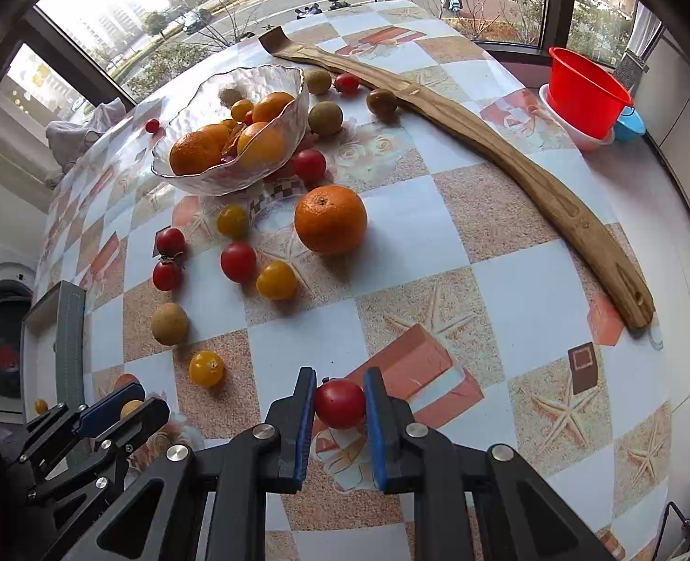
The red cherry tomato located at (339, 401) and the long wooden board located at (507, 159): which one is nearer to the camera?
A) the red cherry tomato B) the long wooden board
A
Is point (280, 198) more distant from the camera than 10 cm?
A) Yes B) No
A
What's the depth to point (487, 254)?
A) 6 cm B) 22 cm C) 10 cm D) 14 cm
D
